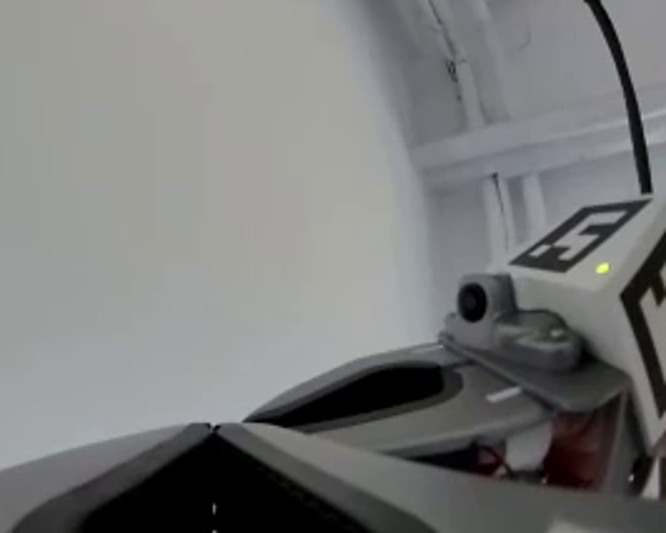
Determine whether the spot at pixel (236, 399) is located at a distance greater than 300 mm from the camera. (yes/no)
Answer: yes
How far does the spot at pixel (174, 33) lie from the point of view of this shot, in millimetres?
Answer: about 602 mm
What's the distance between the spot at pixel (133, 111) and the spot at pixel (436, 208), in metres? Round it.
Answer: about 2.06 m
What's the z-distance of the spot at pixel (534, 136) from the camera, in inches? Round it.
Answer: about 69 in
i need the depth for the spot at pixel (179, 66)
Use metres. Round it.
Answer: about 0.61 m
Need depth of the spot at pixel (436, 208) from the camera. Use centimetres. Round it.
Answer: about 235 cm
